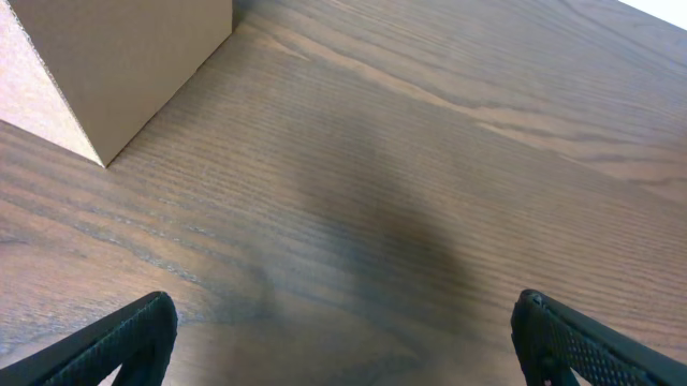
Across and up/down, how far is the box at x=101, y=57 from where the TCP is pointing, in centimetres?
left: 10.5 cm / up: 6.2 cm

Tell me the along-axis distance from the gripper's tips to the box at x=101, y=57. In centimetres, please.
8.9 cm

